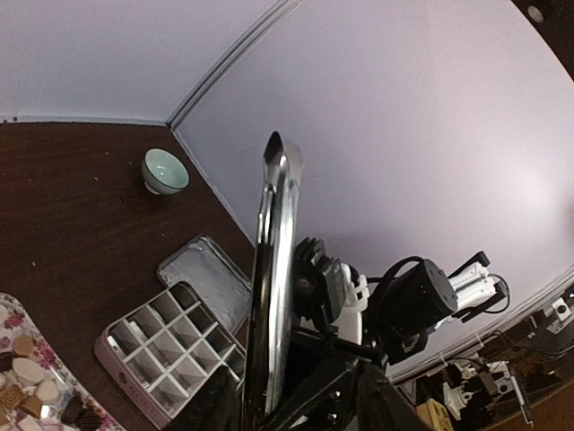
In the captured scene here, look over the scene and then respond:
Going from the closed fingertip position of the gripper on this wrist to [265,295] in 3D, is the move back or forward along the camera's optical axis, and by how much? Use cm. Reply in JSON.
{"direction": "forward", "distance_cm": 5.7}

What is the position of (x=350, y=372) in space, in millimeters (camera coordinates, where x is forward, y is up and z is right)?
(178, -96, 36)

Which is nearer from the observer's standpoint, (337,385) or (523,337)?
(337,385)

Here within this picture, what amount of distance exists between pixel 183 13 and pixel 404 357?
727mm

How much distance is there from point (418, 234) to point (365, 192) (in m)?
0.168

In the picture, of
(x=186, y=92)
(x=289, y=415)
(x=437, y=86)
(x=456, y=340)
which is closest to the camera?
(x=289, y=415)

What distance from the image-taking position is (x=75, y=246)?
1.241ft

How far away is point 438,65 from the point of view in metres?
0.605

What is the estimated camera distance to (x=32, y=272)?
0.976ft

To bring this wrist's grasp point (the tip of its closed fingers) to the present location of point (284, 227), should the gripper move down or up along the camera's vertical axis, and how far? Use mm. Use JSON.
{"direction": "up", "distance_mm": 51}

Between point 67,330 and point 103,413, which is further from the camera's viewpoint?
point 67,330

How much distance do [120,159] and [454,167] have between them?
75.6 cm

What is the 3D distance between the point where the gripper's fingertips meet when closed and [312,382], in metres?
0.091

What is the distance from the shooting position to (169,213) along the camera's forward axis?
598 millimetres

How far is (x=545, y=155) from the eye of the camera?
1.818 feet

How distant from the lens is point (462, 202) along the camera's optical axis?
652 millimetres

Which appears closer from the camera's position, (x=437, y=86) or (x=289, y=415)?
(x=289, y=415)

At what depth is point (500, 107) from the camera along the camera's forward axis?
22.59 inches

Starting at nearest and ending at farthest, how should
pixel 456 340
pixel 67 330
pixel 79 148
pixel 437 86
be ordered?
pixel 67 330
pixel 79 148
pixel 437 86
pixel 456 340

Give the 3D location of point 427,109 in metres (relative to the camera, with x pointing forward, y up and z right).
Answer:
(0.637, 0.273, 0.314)

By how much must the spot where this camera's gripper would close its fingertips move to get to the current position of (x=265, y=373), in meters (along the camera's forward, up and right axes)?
(0.059, -0.029, -0.018)

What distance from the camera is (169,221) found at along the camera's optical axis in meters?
0.586

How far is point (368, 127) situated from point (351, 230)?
0.260 m

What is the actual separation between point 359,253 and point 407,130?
1.081ft

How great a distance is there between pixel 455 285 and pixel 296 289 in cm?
30.6

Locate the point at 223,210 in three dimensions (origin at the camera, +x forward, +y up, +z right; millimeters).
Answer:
(768, 36, -185)

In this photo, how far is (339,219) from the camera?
75.9 cm
